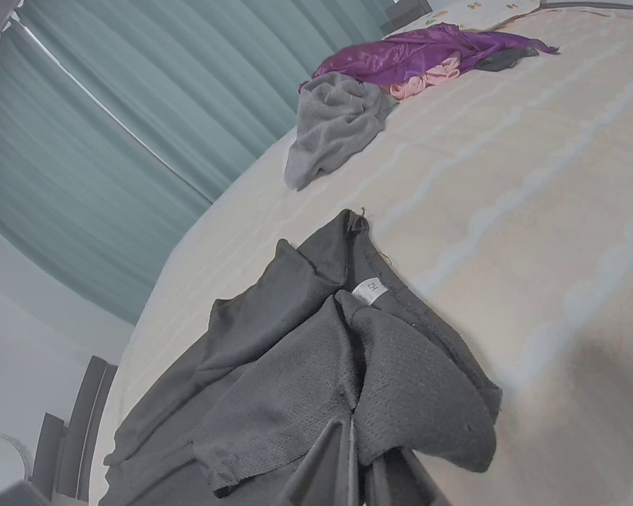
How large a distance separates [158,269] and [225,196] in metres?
1.260

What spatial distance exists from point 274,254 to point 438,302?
0.748 ft

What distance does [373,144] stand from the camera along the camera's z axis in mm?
336

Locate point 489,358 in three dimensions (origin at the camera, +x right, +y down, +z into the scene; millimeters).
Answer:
(80, 47, 89)

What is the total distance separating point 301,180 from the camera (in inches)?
15.19

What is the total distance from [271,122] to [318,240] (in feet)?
4.833

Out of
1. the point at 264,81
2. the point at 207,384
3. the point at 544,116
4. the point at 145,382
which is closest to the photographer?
the point at 544,116

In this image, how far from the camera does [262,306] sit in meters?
0.236

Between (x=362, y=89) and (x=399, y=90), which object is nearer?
(x=362, y=89)

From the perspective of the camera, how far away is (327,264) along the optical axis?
0.197 meters

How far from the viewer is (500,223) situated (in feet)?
0.417

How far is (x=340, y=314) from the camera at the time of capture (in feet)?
0.498

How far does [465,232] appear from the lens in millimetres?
143

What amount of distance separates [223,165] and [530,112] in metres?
1.639

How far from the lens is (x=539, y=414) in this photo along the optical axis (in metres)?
0.059

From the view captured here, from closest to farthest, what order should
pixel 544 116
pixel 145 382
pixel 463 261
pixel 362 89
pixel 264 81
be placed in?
pixel 463 261 < pixel 544 116 < pixel 362 89 < pixel 145 382 < pixel 264 81

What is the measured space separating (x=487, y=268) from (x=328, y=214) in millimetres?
193

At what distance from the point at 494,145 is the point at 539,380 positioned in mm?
194

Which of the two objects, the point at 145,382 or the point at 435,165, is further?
the point at 145,382

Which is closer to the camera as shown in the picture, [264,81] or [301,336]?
[301,336]

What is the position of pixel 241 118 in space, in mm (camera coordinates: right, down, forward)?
(-469, -819, 1409)

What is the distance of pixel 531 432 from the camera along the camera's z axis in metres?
0.057

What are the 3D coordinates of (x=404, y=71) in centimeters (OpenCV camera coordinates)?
(14.8, -34.4, 38.9)
